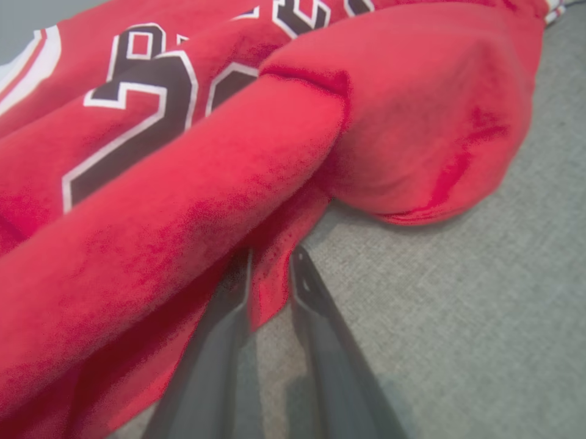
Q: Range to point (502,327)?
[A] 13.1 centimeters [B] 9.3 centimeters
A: B
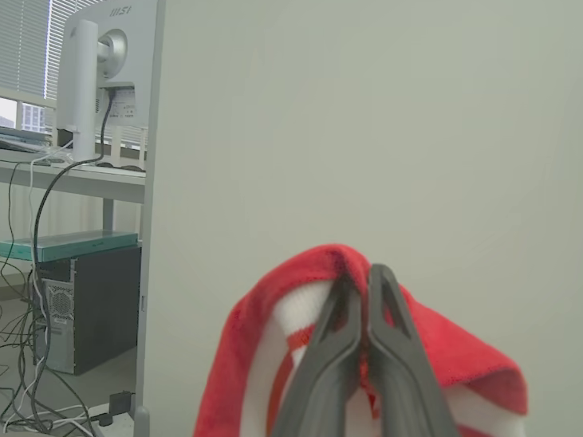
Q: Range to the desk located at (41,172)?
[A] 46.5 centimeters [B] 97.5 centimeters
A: B
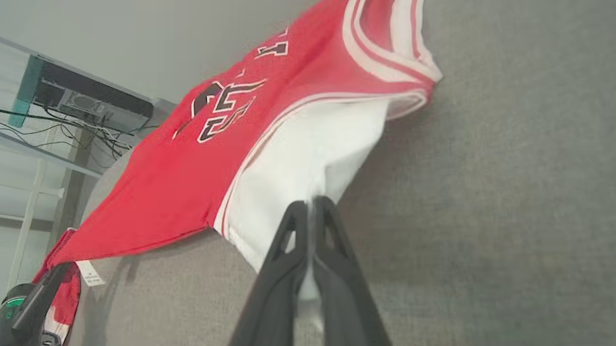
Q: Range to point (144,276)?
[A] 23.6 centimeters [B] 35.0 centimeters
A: B
